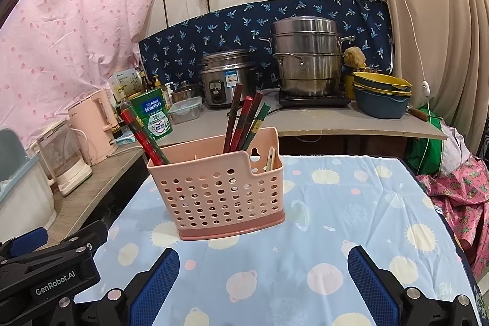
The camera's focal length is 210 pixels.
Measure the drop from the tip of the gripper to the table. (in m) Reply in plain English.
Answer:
The tips are 0.148 metres up.
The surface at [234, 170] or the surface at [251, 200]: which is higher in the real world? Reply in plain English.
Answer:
It's the surface at [234, 170].
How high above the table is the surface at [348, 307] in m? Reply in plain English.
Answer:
Its height is 0.000 metres.
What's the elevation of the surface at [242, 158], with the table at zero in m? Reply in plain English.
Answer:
It's 0.131 metres up.
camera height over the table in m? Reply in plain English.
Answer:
The camera is at 0.257 metres.
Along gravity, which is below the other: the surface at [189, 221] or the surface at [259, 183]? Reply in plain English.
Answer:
It's the surface at [189, 221].
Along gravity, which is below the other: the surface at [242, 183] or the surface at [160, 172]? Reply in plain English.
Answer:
It's the surface at [242, 183].
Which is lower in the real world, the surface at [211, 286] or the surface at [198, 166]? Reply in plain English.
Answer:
It's the surface at [211, 286].
